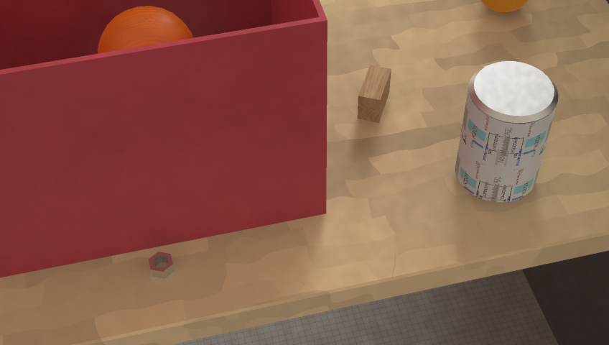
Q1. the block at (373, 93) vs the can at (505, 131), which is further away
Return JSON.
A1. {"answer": "block"}

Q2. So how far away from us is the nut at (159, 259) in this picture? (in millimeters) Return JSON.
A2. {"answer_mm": 778}

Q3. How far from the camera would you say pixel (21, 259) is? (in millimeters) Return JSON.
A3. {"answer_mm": 763}

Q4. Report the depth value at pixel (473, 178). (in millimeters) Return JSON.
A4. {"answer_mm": 806}

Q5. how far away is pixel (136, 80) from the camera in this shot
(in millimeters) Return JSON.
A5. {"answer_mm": 649}

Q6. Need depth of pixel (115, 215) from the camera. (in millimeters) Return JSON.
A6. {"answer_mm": 750}

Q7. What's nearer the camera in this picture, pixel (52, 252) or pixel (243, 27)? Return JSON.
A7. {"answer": "pixel (52, 252)"}

